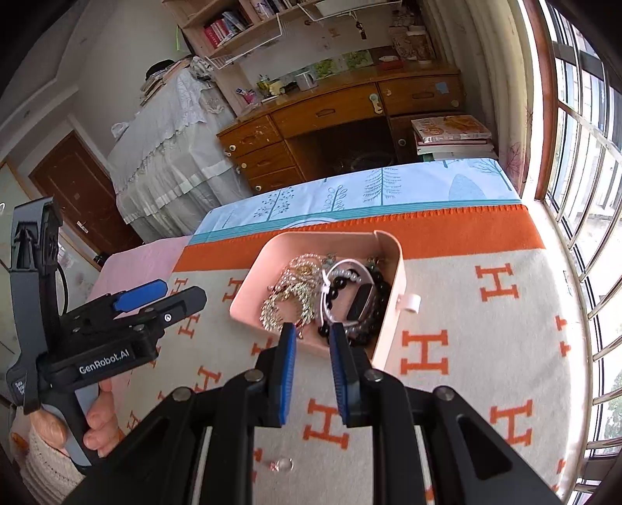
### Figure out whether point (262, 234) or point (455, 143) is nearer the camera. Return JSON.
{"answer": "point (262, 234)"}

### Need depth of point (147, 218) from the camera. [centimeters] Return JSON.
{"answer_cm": 164.4}

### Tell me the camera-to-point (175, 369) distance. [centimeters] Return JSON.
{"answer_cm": 30.1}

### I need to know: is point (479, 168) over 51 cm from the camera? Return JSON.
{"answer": false}

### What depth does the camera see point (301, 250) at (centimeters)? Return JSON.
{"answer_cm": 31.8}

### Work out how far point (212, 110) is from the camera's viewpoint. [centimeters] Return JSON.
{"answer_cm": 106.1}

